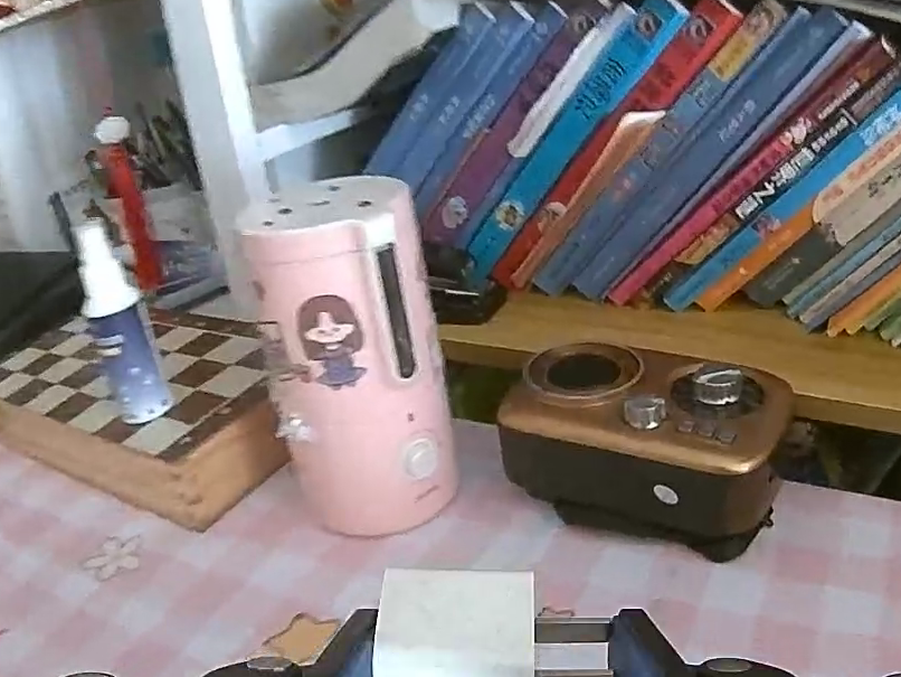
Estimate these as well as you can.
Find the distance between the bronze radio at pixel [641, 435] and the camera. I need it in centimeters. 36.9 centimeters
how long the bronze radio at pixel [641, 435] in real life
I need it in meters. 0.134 meters
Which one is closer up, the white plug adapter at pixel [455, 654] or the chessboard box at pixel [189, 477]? The white plug adapter
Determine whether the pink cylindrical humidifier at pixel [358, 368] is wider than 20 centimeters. No
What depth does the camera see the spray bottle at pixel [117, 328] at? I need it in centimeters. 42.0 centimeters
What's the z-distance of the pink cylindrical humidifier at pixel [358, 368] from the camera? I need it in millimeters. 367 millimeters
